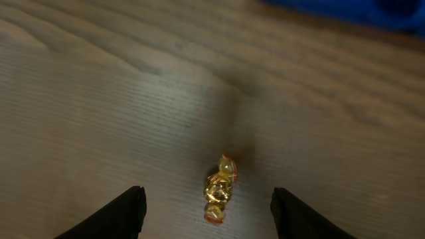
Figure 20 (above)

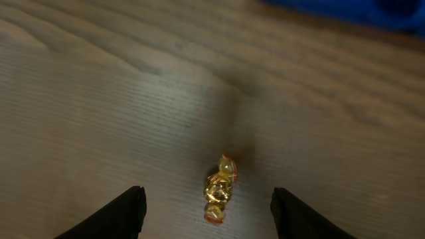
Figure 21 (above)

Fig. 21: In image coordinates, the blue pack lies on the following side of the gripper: right.
